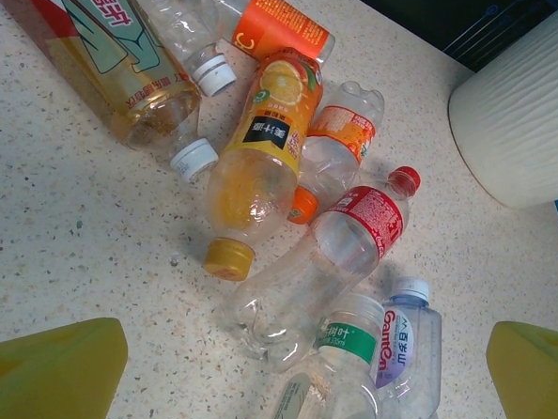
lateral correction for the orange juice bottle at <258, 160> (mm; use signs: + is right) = -33
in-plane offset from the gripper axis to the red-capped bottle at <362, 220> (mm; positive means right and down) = [43, 66]
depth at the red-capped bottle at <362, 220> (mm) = 284
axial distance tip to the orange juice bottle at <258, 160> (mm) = 171
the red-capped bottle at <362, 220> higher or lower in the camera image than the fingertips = higher
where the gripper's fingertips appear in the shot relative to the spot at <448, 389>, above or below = above
